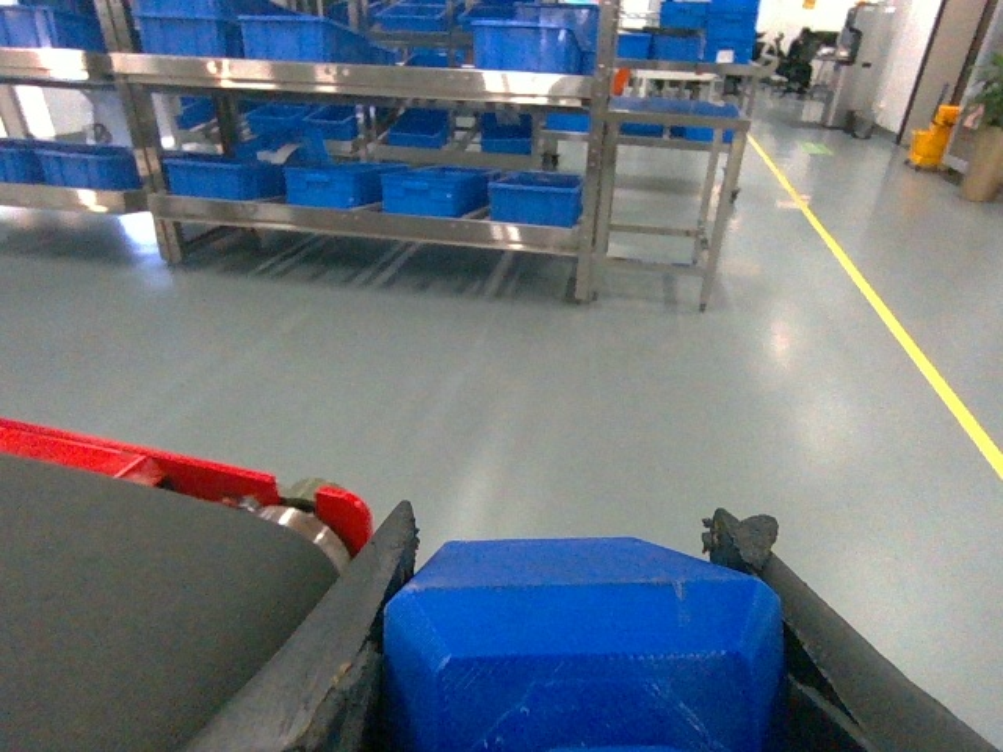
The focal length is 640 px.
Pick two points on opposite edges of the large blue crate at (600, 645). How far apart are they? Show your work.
True size ≈ 4.3 cm
Edges: (384, 645), (782, 645)
Size in the image = 782 - 384 = 398 px
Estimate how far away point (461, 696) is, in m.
0.061
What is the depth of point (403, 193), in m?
2.623
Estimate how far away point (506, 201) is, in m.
2.529
